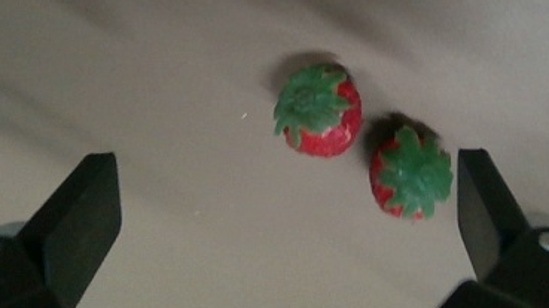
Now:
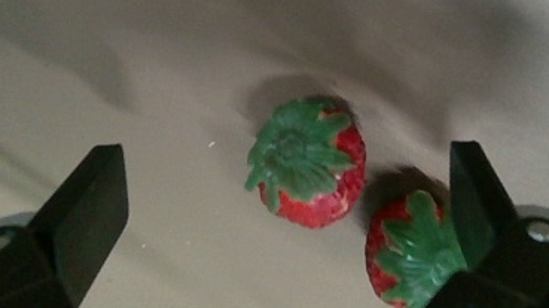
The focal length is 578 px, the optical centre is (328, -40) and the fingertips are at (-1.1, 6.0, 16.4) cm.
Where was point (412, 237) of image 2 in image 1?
[402, 158]
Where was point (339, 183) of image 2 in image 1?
[342, 119]
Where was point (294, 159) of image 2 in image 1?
[308, 105]
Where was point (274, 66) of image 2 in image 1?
[287, 44]
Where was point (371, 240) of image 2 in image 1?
[372, 166]
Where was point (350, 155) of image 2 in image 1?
[348, 100]
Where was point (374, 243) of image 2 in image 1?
[374, 168]
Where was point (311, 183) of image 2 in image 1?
[322, 120]
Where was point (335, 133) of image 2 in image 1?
[336, 84]
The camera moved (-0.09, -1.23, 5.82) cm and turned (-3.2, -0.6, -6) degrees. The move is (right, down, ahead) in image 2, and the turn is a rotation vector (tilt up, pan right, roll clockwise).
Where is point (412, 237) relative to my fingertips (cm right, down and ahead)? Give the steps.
In image 1: (402, 158)
Lens distortion: small
Corrected for the turn = (402, 158) rotated by (3.2, 0.6, 6) degrees = (388, 130)
Shift in y = 130 - 237 = -107 px
Pixels from centre = 130 - (-40) = 170 px
Depth = (focal length × move down - pixels from centre × move ahead) / shift = (578 × (-1.23) - 170 × 5.82) / (-107) = (-710.94 - 989.4) / (-107) = -1700.34 / (-107) = 15.9 cm
Right of the camera = (x - centre x) × depth / focal length = (412 - 328) × 15.9 / 578 = 2.3 cm
Down from the camera = (y - centre y) × depth / focal length = (237 - (-40)) × 15.9 / 578 = 7.6 cm
From the fingertips = (right, down, depth) - fingertips = (2.3, 7.6, 15.9) - (-1.1, 6.0, 16.4) = (3.4, 1.6, -0.5) cm
Between the fingers? maybe
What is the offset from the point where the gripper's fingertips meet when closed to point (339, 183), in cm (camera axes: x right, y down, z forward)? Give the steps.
In image 1: (342, 119)
Lens distortion: small
Corrected for the turn = (342, 119) rotated by (3.2, 0.6, 6) degrees = (333, 86)
Shift in y = 86 - 183 = -97 px
Pixels from centre = 86 - (-40) = 126 px
Depth = (focal length × move down - pixels from centre × move ahead) / shift = (578 × (-1.23) - 126 × 5.82) / (-97) = (-710.94 - 733.32) / (-97) = -1444.26 / (-97) = 14.9 cm
Right of the camera = (x - centre x) × depth / focal length = (339 - 328) × 14.9 / 578 = 0.3 cm
Down from the camera = (y - centre y) × depth / focal length = (183 - (-40)) × 14.9 / 578 = 5.7 cm
From the fingertips = (right, down, depth) - fingertips = (0.3, 5.7, 14.9) - (-1.1, 6.0, 16.4) = (1.4, -0.3, -1.5) cm
Between the fingers? yes
